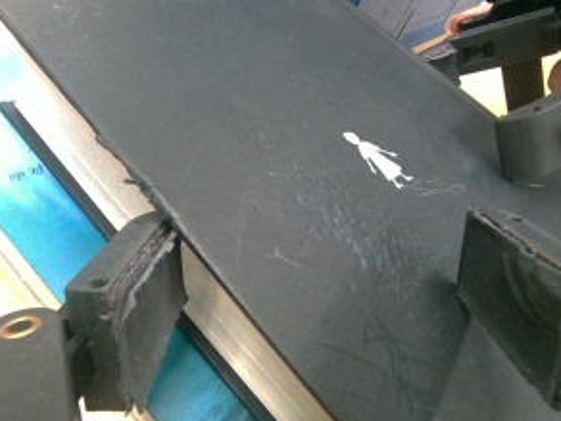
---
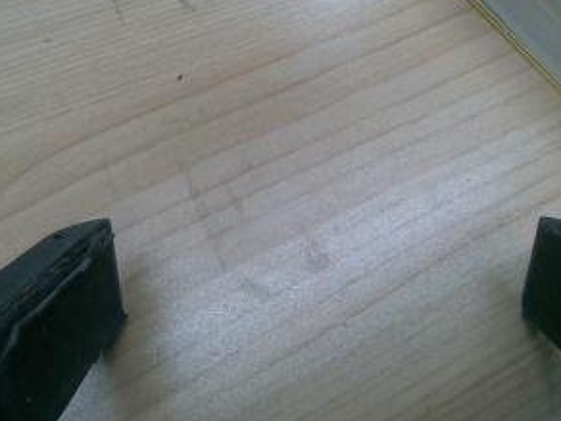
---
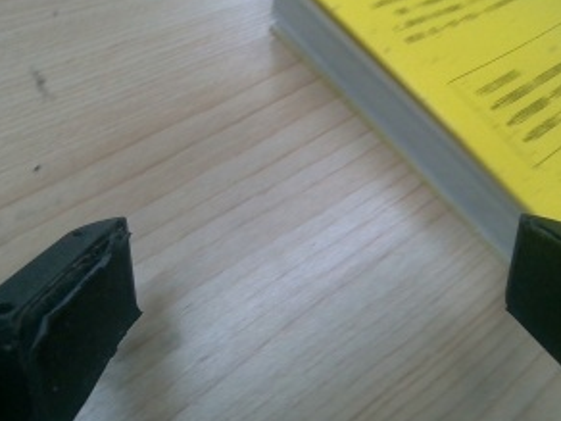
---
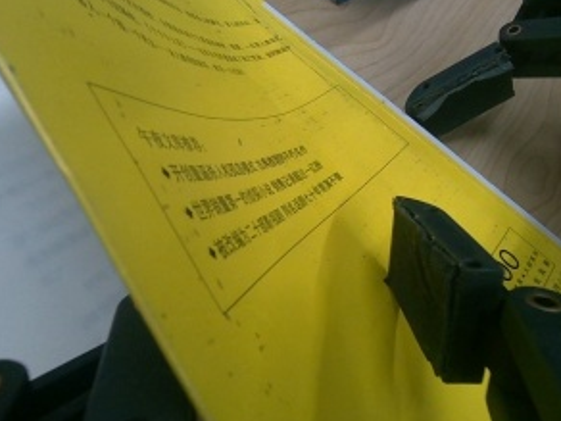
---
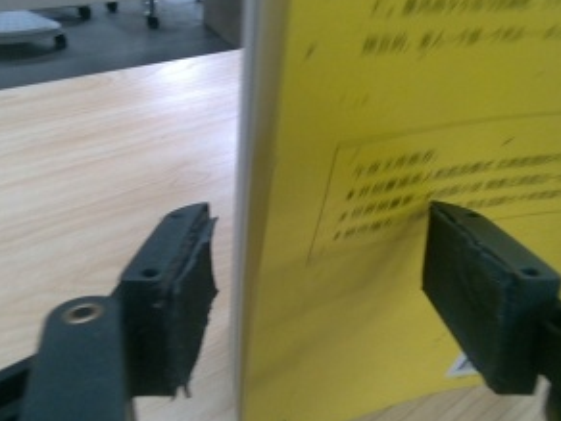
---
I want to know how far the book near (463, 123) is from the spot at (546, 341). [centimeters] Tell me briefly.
About 5.2 centimeters.
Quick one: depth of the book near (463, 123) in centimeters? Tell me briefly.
10.0 centimeters from the camera.
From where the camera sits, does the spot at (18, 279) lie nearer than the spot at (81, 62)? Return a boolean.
true
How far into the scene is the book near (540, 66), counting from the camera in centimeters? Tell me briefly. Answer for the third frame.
Somewhere near 13.3 centimeters.
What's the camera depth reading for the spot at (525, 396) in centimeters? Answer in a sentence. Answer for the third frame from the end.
It's 10.6 centimeters away.
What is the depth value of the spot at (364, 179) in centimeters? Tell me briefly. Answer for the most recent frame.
10.1 centimeters or so.
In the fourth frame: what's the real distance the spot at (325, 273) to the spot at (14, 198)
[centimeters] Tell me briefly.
Just about 9.3 centimeters.
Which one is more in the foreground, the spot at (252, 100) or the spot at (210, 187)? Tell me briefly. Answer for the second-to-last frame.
The spot at (210, 187), by the look of it.
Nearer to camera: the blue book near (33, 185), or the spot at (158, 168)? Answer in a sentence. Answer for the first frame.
I'd say the spot at (158, 168).
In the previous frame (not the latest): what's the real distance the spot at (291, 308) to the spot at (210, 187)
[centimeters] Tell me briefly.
Just about 2.9 centimeters.
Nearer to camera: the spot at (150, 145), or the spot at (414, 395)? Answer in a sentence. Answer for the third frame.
The spot at (414, 395) is nearer the lens.
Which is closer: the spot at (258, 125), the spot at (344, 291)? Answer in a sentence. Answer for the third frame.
The spot at (344, 291) sits closer.
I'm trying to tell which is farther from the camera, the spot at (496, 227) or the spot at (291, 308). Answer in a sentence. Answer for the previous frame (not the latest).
I think the spot at (496, 227).
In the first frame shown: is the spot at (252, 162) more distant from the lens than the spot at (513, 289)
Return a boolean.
true
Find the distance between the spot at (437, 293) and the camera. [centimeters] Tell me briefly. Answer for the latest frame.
9.3 centimeters, roughly.
